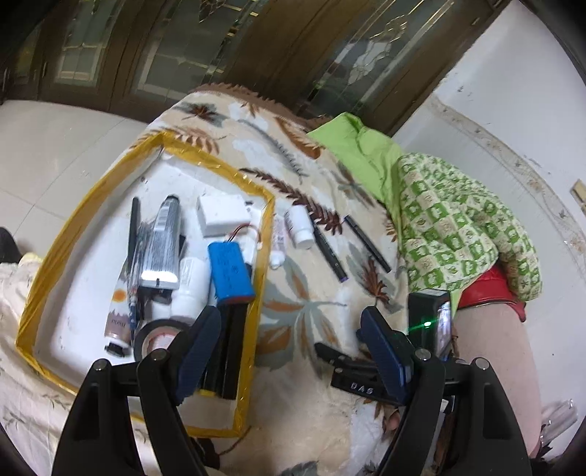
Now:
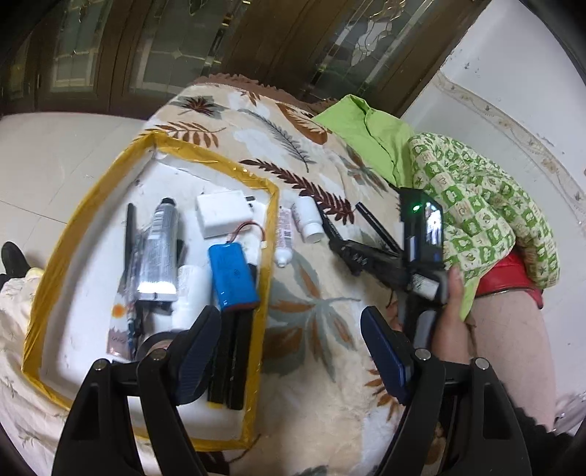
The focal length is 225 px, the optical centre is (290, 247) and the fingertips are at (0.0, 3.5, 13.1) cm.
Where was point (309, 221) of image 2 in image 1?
[301, 228]
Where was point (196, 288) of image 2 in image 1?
[196, 279]
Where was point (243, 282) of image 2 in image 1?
[240, 277]
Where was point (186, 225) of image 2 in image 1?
[187, 222]
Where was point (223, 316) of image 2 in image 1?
[221, 310]
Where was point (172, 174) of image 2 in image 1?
[176, 175]
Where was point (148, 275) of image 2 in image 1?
[151, 263]
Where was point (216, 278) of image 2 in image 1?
[215, 272]
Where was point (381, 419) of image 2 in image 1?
[368, 416]
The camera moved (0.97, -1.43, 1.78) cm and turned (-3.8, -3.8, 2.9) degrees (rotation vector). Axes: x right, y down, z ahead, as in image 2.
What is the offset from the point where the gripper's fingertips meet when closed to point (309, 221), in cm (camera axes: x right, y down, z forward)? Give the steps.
Same point in image 1: (301, 228)
Lens distortion: small
Corrected for the turn = (301, 228) rotated by (3.8, 3.8, -2.9) degrees = (315, 212)
Parallax in y = 212 − 221 = -9 px, too small to triangulate
Depth ≈ 29.7 cm
Right of the camera = (x − centre x) × depth ÷ focal length = (309 − 290) × 29.7 ÷ 225 = 2.5 cm
Down from the camera = (y − centre y) × depth ÷ focal length = (221 − 247) × 29.7 ÷ 225 = -3.4 cm
From the fingertips = (right, down, depth) − fingertips = (2.5, -3.4, 29.7) − (0.0, 3.5, 13.1) = (2.5, -6.9, 16.6) cm
If I closed now, would that point be between the fingertips? no
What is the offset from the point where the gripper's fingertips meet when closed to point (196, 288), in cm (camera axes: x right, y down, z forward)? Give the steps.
Same point in image 1: (196, 279)
Lens distortion: small
Corrected for the turn = (196, 279) rotated by (3.8, 3.8, -2.9) degrees = (215, 267)
Parallax in y = 267 − 288 = -21 px
Pixels from centre = 267 − 247 = 20 px
Depth = (focal length × move down − pixels from centre × move ahead) ÷ parallax = (225 × (-1.43) − 20 × 1.78) ÷ (-21) = (-321.75 − 35.6) ÷ (-21) = -357.35 ÷ (-21) = 17.0 cm
Right of the camera ≈ -7.7 cm
Down from the camera ≈ 3.4 cm
From the fingertips = (right, down, depth) − fingertips = (-7.7, 3.4, 17.0) − (0.0, 3.5, 13.1) = (-7.7, -0.1, 3.9) cm
If I closed now, would that point be between the fingertips? no
